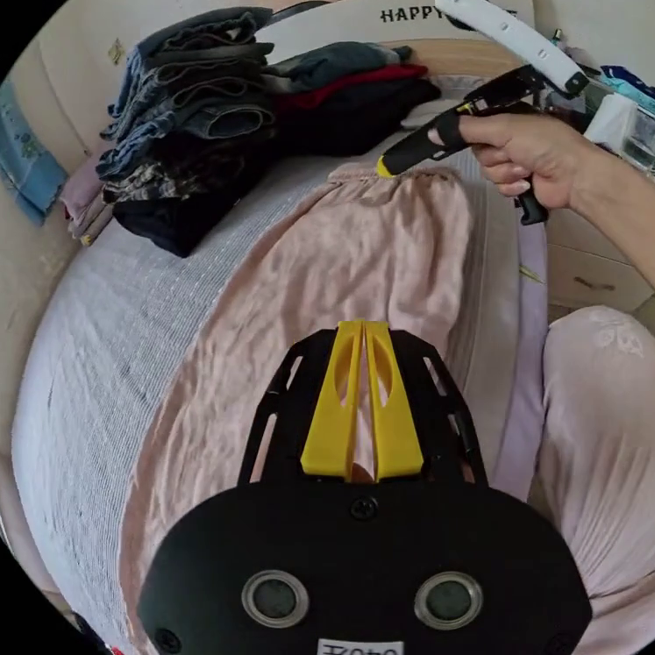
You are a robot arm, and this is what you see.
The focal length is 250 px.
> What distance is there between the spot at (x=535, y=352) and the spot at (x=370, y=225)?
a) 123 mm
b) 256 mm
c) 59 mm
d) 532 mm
b) 256 mm
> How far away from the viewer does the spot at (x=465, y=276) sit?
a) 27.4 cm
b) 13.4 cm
a) 27.4 cm
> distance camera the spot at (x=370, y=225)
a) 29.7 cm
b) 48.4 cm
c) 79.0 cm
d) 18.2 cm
a) 29.7 cm
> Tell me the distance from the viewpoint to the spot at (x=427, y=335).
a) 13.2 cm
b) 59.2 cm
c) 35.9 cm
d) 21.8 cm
d) 21.8 cm
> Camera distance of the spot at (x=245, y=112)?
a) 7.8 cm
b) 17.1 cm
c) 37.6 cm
c) 37.6 cm
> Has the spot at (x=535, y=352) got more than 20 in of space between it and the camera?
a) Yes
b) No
b) No
